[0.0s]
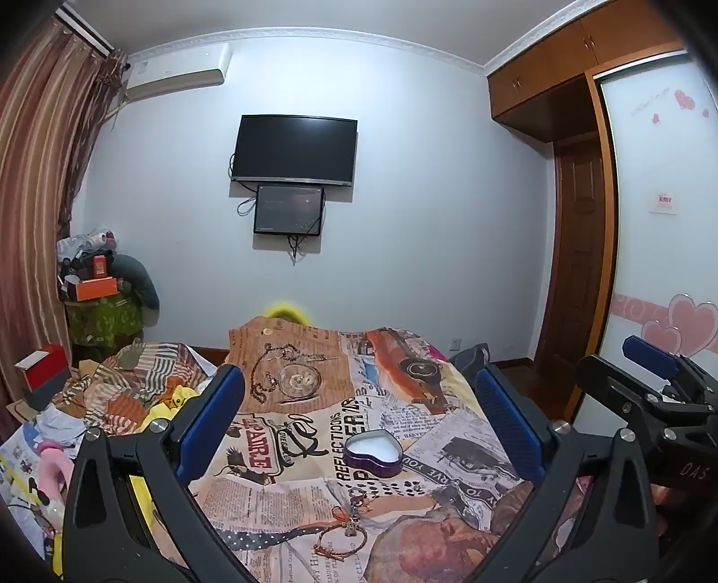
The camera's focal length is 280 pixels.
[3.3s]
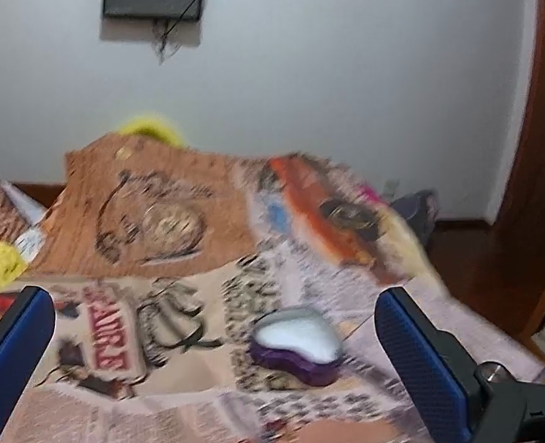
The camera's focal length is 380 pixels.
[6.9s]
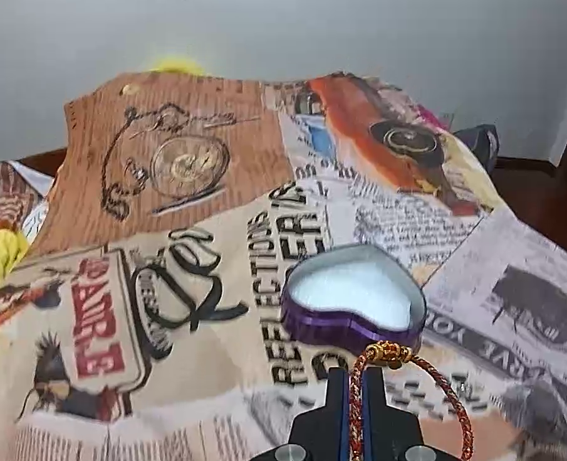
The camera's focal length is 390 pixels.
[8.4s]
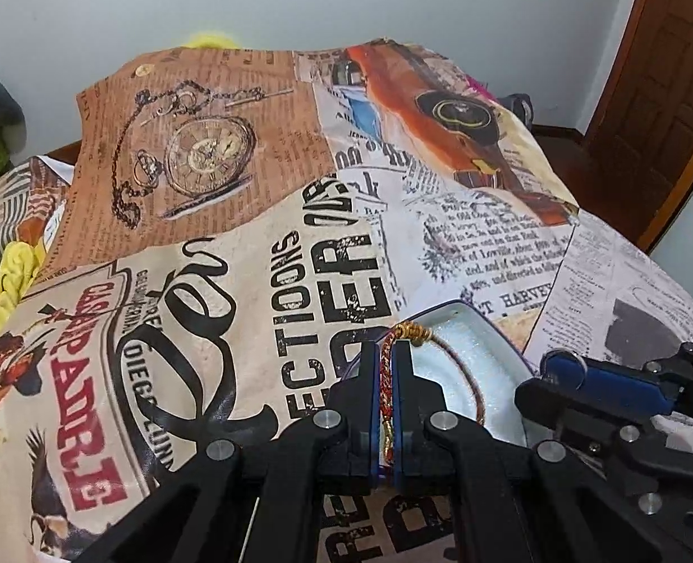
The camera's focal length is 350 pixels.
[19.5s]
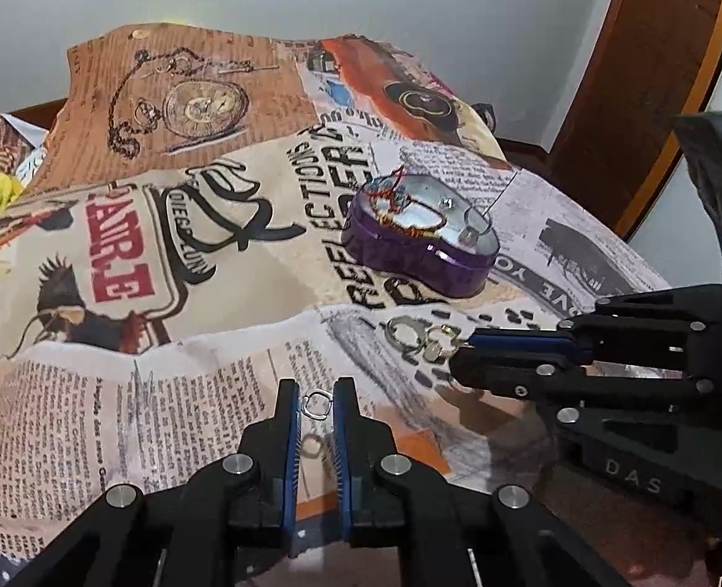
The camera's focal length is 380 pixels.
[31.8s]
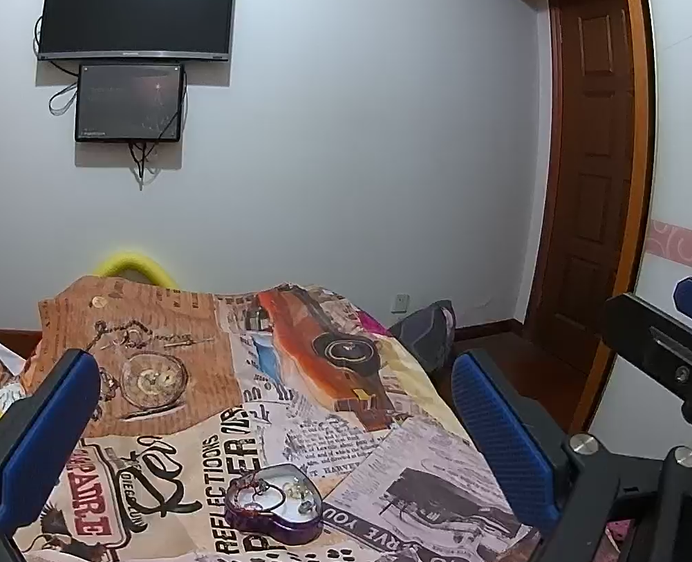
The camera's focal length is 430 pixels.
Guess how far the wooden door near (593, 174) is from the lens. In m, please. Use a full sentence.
The range from the camera to the wooden door near (593, 174) is 1.85 m.
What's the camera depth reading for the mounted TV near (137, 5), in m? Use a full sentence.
The camera sees the mounted TV near (137, 5) at a depth of 1.15 m.
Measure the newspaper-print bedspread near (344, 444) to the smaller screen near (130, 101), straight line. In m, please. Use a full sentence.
Measured in 3D, the distance from the newspaper-print bedspread near (344, 444) to the smaller screen near (130, 101) is 1.33 m.
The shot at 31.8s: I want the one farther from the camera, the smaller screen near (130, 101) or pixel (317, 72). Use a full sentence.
From the camera's viewpoint, the farther of the smaller screen near (130, 101) and pixel (317, 72) is pixel (317, 72).
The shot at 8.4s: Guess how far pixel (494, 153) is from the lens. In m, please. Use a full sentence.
From the look of it, pixel (494, 153) is 0.52 m from the camera.
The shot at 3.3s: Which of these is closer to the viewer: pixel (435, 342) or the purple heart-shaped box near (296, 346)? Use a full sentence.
In the comparison between pixel (435, 342) and the purple heart-shaped box near (296, 346), the closer to the camera is pixel (435, 342).
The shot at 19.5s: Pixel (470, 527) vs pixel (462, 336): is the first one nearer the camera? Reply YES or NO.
YES
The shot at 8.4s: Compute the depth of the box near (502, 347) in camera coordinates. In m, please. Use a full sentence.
From the lens, the box near (502, 347) is about 0.16 m away.
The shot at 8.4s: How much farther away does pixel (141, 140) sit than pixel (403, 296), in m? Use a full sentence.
How much farther pixel (141, 140) is than pixel (403, 296) from the camera: 0.17 m.
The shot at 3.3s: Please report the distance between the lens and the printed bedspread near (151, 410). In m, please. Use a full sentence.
From where the picture was taken, the printed bedspread near (151, 410) is about 0.31 m away.
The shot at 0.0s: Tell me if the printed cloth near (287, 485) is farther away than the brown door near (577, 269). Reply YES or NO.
NO
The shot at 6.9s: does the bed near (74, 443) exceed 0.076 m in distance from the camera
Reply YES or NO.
YES
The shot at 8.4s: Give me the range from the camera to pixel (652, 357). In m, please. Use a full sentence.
Pixel (652, 357) has a depth from the camera of 0.17 m.
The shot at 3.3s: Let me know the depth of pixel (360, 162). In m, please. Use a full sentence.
Pixel (360, 162) sits 1.86 m from the camera.
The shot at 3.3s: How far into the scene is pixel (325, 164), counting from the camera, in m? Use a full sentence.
Pixel (325, 164) is at a depth of 1.04 m.
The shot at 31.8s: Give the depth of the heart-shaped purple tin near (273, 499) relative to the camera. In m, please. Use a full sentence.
Looking through the camera, the heart-shaped purple tin near (273, 499) is about 0.40 m away.
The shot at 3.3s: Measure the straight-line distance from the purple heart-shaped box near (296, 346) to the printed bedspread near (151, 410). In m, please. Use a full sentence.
The straight-line distance between the purple heart-shaped box near (296, 346) and the printed bedspread near (151, 410) is 0.16 m.
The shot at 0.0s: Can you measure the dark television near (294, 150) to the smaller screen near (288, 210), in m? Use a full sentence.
The actual distance between the dark television near (294, 150) and the smaller screen near (288, 210) is close to 0.37 m.
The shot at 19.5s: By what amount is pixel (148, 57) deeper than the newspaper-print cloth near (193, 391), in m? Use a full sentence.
Pixel (148, 57) is farther from the camera than the newspaper-print cloth near (193, 391) by 0.29 m.
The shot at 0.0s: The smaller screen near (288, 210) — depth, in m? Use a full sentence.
The smaller screen near (288, 210) lies at roughly 1.51 m from the camera.
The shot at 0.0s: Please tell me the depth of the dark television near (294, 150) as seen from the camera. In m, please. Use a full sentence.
From the lens, the dark television near (294, 150) is about 1.45 m away.
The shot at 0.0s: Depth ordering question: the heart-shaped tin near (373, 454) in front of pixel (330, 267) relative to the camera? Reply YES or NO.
YES
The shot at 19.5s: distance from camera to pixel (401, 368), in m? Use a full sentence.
Measured from the camera, pixel (401, 368) is 0.18 m away.
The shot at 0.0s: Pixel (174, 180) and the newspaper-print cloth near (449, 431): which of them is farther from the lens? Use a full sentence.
Checking pixel (174, 180) against the newspaper-print cloth near (449, 431), the farther from the camera turns out to be pixel (174, 180).
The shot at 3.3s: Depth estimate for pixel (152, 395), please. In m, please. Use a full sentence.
The range from the camera to pixel (152, 395) is 0.33 m.
